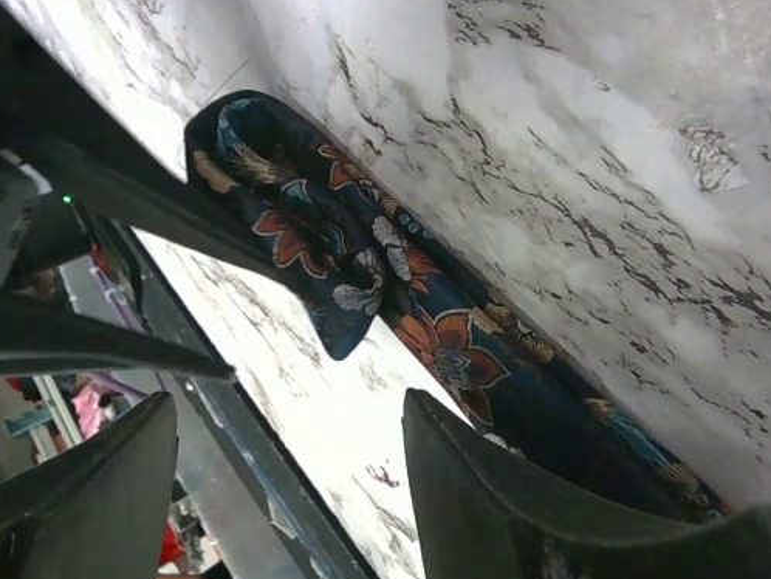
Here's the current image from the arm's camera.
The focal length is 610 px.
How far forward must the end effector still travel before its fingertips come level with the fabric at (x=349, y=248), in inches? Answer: 1.4 in
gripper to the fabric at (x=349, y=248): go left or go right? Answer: Right
